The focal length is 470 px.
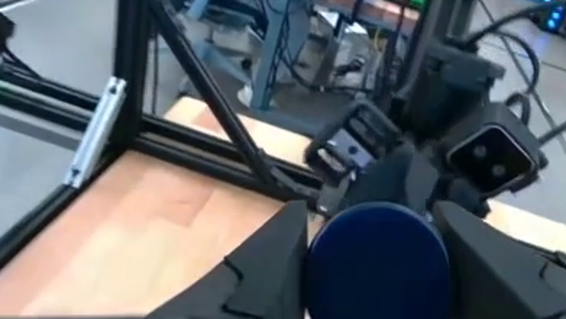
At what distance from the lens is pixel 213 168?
695 mm

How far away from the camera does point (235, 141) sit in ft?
2.176

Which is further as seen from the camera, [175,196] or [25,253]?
[175,196]

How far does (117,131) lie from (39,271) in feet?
0.757

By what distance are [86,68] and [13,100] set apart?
6.157ft

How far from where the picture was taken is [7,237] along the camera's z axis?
1.766ft

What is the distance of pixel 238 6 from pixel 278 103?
19.63 inches

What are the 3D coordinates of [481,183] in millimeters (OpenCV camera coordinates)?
(136, 16, 310)

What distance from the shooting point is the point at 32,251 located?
0.535 meters

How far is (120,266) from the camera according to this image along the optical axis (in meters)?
0.543

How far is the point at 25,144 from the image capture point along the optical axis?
1882 mm

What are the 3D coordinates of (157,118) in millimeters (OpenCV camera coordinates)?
(-191, -64, 743)

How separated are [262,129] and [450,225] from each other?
2.452 ft

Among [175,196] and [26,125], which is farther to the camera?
[26,125]

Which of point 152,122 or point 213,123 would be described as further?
point 213,123

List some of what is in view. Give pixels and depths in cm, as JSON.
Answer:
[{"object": "small dark-blue round-capped tube", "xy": [377, 284], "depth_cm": 8.7}]

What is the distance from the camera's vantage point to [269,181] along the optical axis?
685 mm

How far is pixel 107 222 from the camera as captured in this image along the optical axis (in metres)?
0.590
